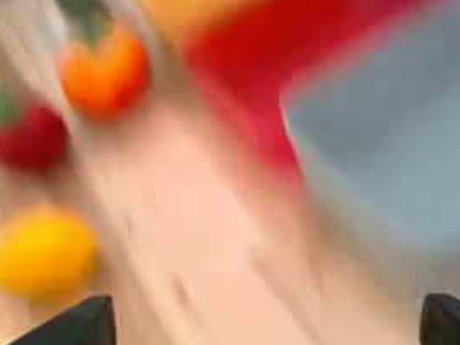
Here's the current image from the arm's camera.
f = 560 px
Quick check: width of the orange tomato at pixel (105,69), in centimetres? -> The orange tomato at pixel (105,69): about 7.4 centimetres.
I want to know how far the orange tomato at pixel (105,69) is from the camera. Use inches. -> Roughly 17.6 inches.
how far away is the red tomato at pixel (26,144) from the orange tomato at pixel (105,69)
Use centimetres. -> It's about 8.7 centimetres.
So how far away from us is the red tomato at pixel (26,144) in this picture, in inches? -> Roughly 17.0 inches.
